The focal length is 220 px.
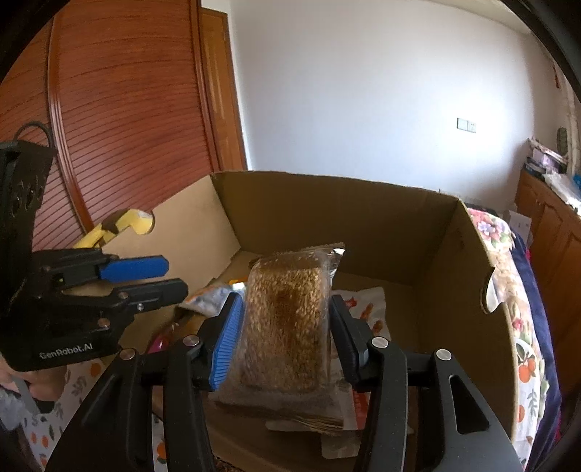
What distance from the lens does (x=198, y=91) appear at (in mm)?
814

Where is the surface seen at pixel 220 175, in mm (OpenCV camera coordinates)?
(-85, -87, 280)

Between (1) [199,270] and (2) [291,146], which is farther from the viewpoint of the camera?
(2) [291,146]

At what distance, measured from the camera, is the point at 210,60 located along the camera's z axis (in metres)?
1.310

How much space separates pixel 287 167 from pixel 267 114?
1.727ft

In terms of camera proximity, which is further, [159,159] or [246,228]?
[159,159]

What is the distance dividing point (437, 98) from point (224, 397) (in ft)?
6.057

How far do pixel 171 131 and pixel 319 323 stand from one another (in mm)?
967

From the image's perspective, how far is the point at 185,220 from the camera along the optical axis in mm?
249

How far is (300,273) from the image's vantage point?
0.119m

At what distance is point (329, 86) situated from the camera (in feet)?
4.568

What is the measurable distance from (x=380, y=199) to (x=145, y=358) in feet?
0.740

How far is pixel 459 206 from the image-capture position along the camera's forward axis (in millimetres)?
162

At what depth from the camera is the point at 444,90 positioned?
1007mm

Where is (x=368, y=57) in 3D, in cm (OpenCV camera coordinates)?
(60.6, -132.5, 112.4)

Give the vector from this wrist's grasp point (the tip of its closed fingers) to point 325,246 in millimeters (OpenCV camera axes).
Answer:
(24, -33, 4)

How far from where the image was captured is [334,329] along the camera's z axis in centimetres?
9.2

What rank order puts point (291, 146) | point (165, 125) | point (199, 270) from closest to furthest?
point (199, 270) < point (165, 125) < point (291, 146)

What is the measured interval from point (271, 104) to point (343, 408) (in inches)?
79.37

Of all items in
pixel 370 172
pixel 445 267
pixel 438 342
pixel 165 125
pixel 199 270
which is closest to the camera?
pixel 438 342

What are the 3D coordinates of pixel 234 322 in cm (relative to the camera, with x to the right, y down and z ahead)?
(-2.3, 3.8, 9.6)

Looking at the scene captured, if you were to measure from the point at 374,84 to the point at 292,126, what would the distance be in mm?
773

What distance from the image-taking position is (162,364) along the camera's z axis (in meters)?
0.065

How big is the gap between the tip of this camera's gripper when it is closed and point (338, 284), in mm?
150

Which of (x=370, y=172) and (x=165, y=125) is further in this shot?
(x=370, y=172)

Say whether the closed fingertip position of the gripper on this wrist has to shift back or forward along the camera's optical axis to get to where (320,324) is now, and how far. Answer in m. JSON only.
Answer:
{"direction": "back", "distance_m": 0.032}

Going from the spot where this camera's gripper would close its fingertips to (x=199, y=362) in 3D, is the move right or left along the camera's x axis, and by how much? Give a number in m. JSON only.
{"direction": "left", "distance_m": 0.032}
